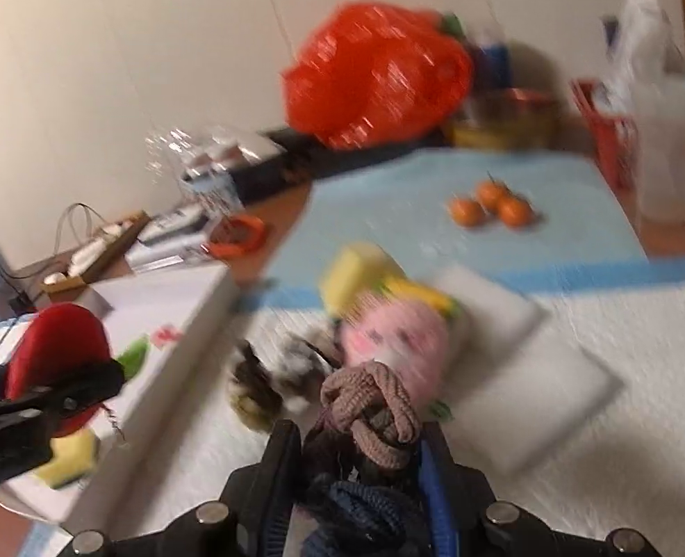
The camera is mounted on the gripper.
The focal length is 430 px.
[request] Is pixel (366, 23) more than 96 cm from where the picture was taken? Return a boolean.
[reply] False
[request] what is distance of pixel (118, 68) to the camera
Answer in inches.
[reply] I'd estimate 33.3 in.
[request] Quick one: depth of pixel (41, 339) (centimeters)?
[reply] It's about 16.2 cm away.
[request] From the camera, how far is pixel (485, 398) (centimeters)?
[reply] Depth: 24.6 cm.
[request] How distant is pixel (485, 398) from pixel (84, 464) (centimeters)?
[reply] They're about 31.3 cm apart.
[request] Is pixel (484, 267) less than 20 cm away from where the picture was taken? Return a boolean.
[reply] False
